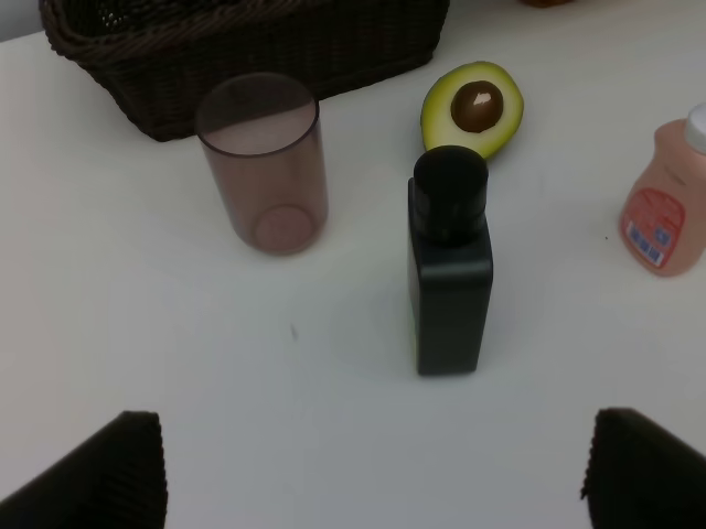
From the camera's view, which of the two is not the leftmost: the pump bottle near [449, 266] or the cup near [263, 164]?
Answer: the pump bottle
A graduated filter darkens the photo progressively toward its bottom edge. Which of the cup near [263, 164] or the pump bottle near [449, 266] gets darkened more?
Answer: the pump bottle
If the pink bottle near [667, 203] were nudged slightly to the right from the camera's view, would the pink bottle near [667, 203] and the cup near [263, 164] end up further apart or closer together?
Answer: further apart
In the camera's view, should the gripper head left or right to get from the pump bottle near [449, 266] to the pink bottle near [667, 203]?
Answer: right
